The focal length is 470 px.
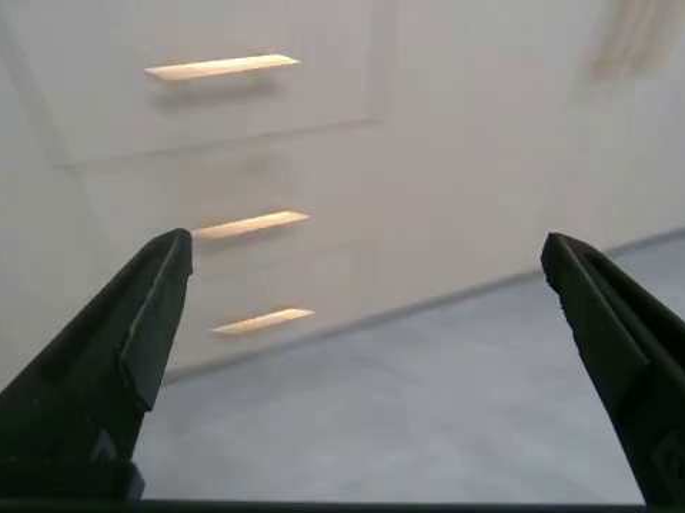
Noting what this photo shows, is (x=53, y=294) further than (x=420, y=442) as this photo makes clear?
No

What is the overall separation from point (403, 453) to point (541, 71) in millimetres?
686

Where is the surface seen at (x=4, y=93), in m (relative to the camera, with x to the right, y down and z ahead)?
(-0.334, -0.162, 0.444)

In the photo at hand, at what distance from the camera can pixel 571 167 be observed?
0.846 metres

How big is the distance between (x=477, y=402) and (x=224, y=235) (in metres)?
0.612

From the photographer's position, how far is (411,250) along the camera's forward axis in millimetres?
830

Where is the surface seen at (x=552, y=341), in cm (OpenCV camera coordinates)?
(46.9, 19.0, 103.0)

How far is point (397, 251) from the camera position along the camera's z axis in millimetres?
819

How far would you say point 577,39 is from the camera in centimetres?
65.2

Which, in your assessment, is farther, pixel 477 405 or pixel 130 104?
pixel 477 405

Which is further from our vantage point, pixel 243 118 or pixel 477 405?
pixel 477 405

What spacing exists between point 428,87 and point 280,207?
0.261 meters

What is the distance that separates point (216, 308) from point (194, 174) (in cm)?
25.5

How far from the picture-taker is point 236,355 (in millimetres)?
847

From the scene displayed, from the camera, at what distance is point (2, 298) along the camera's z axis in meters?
0.593

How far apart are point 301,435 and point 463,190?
1.758 feet

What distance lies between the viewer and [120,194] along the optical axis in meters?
0.561

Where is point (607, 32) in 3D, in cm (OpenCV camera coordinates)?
(38.1, -32.5, 66.0)

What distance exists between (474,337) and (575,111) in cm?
50.6

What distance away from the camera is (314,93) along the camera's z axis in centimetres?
56.4

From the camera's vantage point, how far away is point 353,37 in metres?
0.533

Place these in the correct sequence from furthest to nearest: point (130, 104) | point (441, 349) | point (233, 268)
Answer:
point (441, 349) > point (233, 268) > point (130, 104)

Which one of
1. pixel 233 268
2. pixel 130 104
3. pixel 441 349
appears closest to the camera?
pixel 130 104
